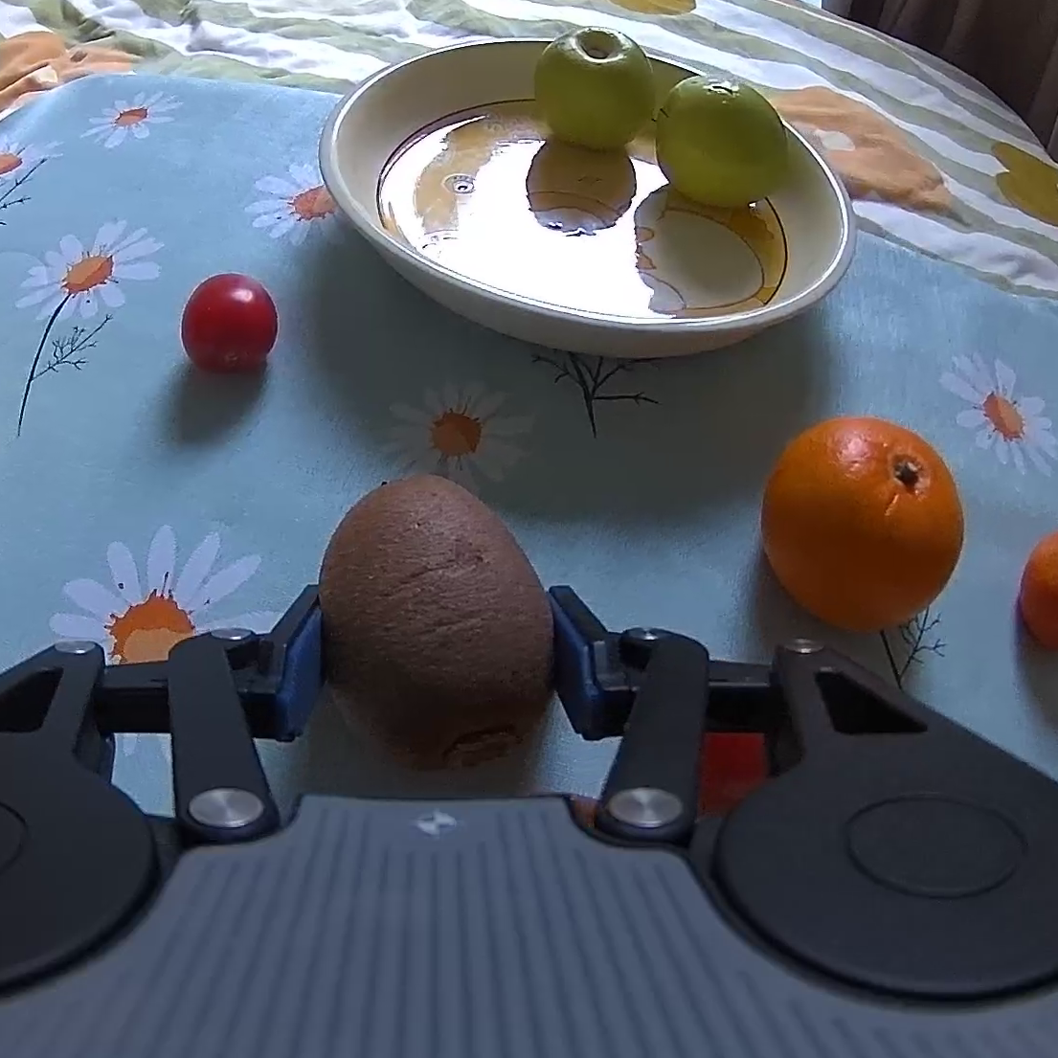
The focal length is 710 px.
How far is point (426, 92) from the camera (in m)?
0.29
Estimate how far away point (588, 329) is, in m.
0.19
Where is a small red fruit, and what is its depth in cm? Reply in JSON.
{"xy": [230, 320], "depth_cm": 20.4}
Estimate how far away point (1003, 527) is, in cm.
18.2
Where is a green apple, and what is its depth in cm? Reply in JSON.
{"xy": [592, 74], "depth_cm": 25.2}
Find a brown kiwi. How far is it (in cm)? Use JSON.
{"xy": [437, 619], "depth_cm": 11.3}
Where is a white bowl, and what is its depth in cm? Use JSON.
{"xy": [559, 247], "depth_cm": 24.5}
